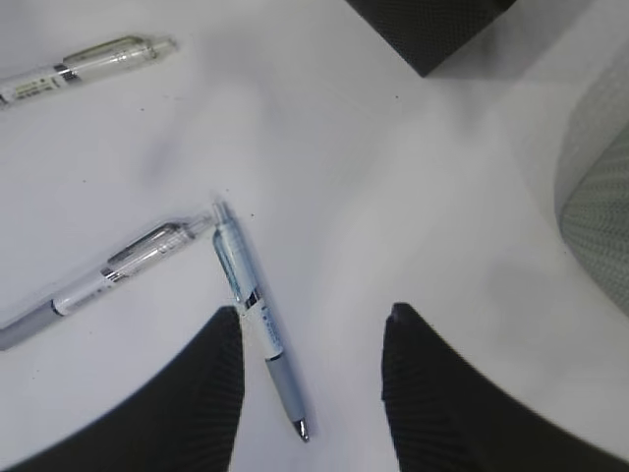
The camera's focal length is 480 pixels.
**Question:** Depth reading at the blue-grey pen at column 257, row 315? Tell me briefly.
**Answer:** The camera is 27.5 cm from the blue-grey pen at column 257, row 315.

**Question:** What's the depth to the spot at column 327, row 227? Tell me briefly.
**Answer:** The depth is 28.3 cm.

**Question:** Roughly how far is the blue-grey pen at column 257, row 315 from the spot at column 327, row 227 in the actual scene? Tell me briefly.
**Answer:** I get 6.4 cm.

**Question:** Along the viewing direction, how far away is the spot at column 499, row 187? Tell me briefly.
**Answer:** I'd estimate 28.7 cm.

**Question:** I'd like the distance from the camera to the spot at column 71, row 256. Tell me briefly.
**Answer:** Maybe 27.6 cm.

**Question:** The spot at column 71, row 256 from the spot at column 499, row 187, distance? Tell me briefly.
**Answer:** Somewhere around 25.1 cm.

**Question:** From the camera, how far is the spot at column 271, row 207? Tell me briefly.
**Answer:** About 28.1 cm from the camera.

**Question:** Distance of the spot at column 115, row 386 from camera < 14 cm?
**Answer:** nope

